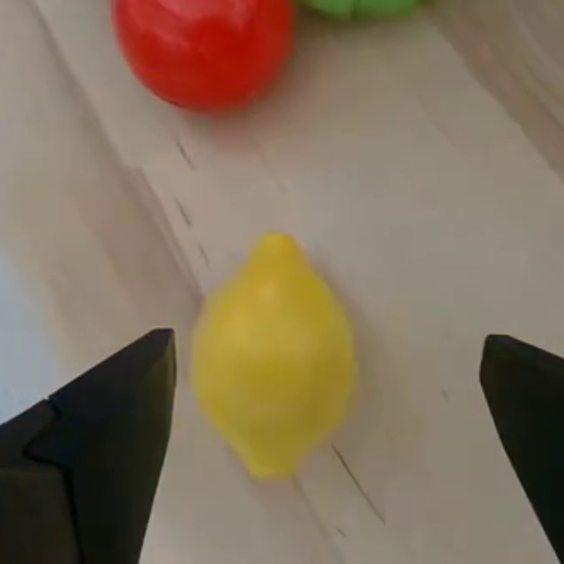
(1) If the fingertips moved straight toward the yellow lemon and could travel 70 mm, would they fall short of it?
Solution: no
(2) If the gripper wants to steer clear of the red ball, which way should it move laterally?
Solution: right
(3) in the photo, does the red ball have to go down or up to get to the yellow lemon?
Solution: down
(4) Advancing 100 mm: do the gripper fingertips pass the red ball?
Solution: yes
